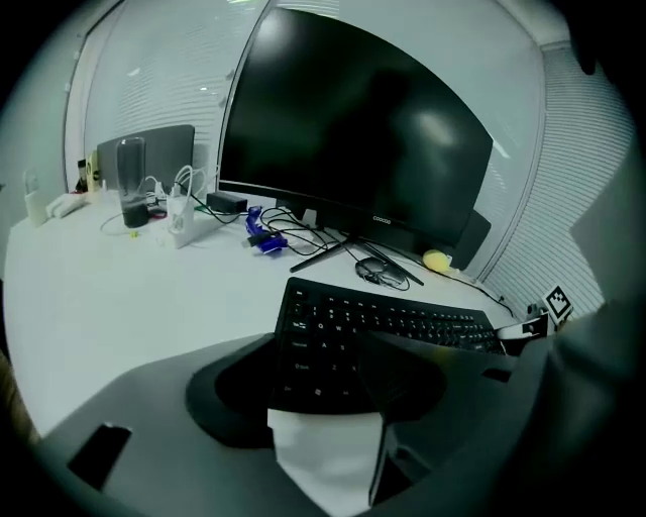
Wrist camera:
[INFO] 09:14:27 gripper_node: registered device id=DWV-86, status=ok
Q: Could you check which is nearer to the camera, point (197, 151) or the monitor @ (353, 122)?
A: The monitor @ (353, 122) is closer.
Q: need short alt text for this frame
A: Gripper view of an office desk with electronics
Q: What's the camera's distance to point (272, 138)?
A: The camera is 20.3 centimeters from point (272, 138).
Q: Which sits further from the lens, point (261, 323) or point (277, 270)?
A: Point (277, 270), I'd say.
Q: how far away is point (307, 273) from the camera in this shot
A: 25.4 centimeters, roughly.
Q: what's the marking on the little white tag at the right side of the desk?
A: It has a black diamond-oriented square with a white pixel-like pattern inside, like a fiducial marker.
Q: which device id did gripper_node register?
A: The gripper_node registered device id DWV-86.
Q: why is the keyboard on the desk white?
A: It isn't, the keyboard is black.
